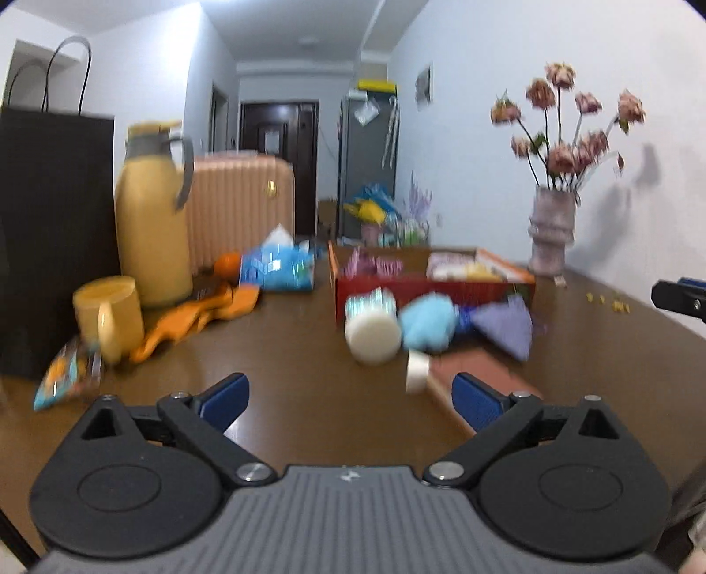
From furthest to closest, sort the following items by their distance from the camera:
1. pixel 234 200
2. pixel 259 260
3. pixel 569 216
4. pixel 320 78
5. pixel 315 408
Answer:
pixel 320 78 → pixel 569 216 → pixel 234 200 → pixel 259 260 → pixel 315 408

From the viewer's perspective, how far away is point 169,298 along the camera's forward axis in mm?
496

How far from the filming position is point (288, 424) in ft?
0.868

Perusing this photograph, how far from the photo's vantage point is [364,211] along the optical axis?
282.2cm

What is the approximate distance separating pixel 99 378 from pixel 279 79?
4950mm

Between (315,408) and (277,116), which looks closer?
(315,408)

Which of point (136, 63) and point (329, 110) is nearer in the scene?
point (136, 63)

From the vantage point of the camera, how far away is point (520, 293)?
1.551 ft

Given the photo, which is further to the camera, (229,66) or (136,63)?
(229,66)

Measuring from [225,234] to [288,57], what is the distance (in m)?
4.291

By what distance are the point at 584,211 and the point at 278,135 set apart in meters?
4.401

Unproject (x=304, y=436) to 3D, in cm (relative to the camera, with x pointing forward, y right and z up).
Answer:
(25.2, -3.9, -11.6)

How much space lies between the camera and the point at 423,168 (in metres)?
2.304

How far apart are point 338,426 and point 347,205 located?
2.871m

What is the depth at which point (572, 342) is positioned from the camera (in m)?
0.417

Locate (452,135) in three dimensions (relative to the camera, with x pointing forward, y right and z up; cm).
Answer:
(177.4, 61.5, 97.0)

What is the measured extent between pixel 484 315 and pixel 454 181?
64.82 inches

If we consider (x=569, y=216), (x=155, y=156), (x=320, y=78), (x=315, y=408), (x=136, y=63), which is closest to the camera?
(x=315, y=408)

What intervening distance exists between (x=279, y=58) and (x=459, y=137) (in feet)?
11.002

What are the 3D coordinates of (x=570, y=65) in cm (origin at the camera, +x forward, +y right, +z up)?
(72.4, 74.1, 77.9)

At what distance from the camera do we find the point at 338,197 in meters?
3.236

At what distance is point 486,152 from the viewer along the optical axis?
142.2 cm

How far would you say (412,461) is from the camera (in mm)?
229
